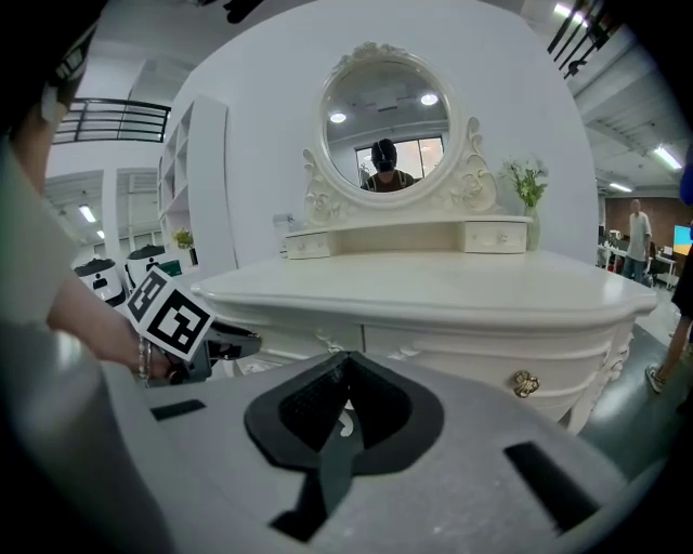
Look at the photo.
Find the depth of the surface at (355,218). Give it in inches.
21.6 inches.
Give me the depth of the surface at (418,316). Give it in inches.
5.9 inches.
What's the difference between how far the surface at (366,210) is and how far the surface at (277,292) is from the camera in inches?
11.7 inches.
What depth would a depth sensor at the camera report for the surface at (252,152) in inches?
27.0 inches.
